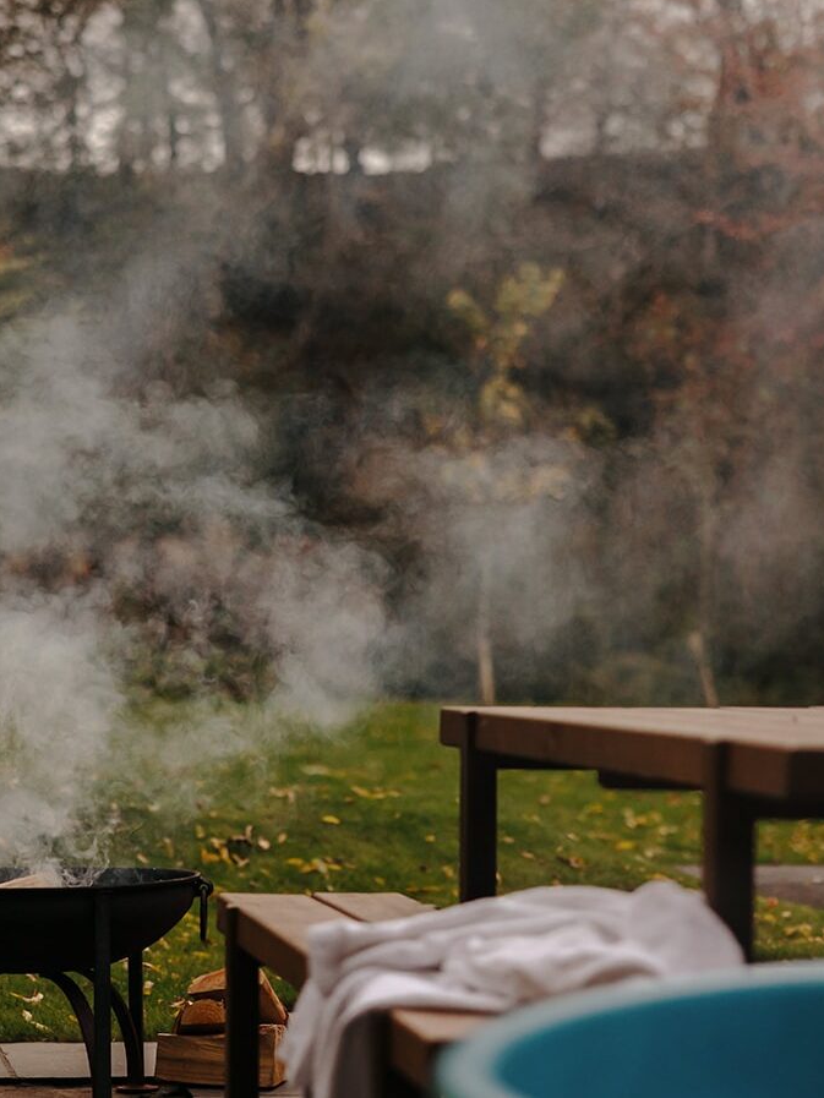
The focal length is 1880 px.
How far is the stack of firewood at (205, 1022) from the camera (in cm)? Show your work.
Edges: (158, 1035), (282, 1034)
Physical size ≈ 29.4 cm
Size in pixels = √((282 - 158)² + (1035 - 1034)²) = 124 px
Distance from the camera = focal length × physical size / size in pixels = 1880 × 29.4 / 124 = 445.7 cm
